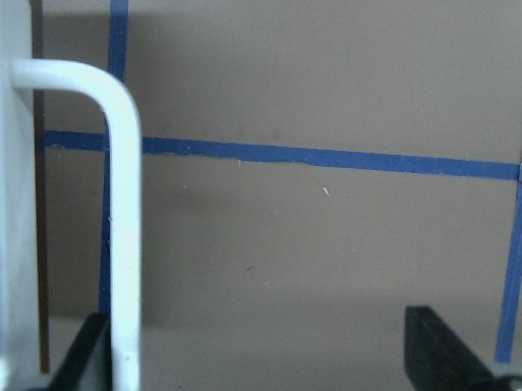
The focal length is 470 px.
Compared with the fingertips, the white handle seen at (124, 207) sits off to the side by 3.9 centimetres to the left.
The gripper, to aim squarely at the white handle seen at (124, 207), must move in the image up.
